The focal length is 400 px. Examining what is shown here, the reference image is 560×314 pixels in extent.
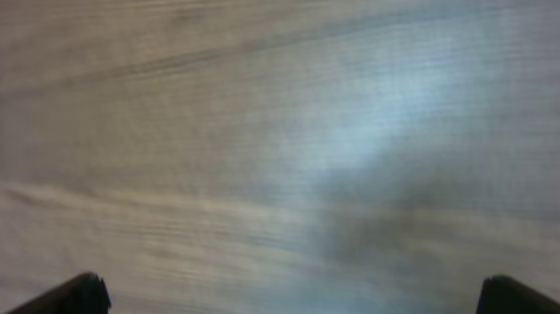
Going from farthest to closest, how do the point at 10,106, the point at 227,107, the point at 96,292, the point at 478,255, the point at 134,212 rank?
the point at 10,106, the point at 134,212, the point at 227,107, the point at 478,255, the point at 96,292

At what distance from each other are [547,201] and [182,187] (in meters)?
0.216

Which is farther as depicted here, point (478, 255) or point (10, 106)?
point (10, 106)

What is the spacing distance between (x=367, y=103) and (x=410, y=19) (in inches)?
2.12

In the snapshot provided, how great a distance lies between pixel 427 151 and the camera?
0.223 metres

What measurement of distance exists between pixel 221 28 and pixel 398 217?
0.530ft

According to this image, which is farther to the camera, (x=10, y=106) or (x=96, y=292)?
(x=10, y=106)

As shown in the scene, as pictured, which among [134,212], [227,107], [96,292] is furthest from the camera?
[134,212]

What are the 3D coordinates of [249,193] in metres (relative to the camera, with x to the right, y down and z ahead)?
(-0.019, 0.023, 0.254)

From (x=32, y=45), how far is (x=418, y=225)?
11.86 inches

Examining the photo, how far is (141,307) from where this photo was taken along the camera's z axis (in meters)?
0.278

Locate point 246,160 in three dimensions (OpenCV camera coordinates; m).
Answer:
(-0.021, 0.002, 0.254)

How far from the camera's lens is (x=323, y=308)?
242mm

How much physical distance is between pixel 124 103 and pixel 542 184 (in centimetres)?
26.3

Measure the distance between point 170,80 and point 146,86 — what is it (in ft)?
0.060

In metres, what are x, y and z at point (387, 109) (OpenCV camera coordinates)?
(0.063, -0.028, 0.229)

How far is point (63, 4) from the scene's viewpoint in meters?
0.293

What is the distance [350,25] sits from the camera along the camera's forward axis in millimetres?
234

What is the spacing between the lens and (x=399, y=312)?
0.229 m

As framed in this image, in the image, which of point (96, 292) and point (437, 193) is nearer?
point (96, 292)

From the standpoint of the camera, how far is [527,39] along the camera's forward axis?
207 millimetres

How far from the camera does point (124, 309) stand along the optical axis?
11.09 inches

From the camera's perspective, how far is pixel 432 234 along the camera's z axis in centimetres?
22.3
